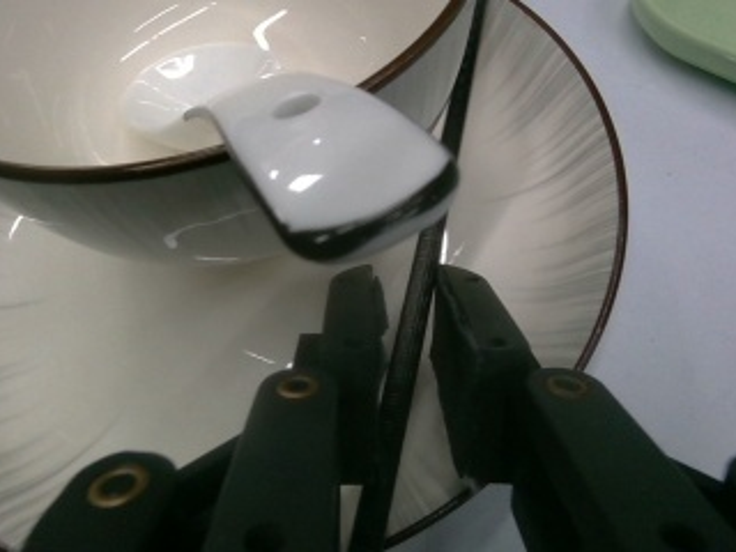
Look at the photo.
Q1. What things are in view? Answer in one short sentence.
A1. A bowl, a spoon, a plate, a dark stick like a chopstick, part of a green object and black gripper jaws are in view.

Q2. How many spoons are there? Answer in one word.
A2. One

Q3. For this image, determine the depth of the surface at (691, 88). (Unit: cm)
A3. 16.4 cm

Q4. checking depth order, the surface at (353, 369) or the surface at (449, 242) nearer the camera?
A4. the surface at (353, 369)

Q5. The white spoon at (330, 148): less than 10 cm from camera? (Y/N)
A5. Y

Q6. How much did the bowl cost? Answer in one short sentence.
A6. I can't tell the bowl's price from the photo.

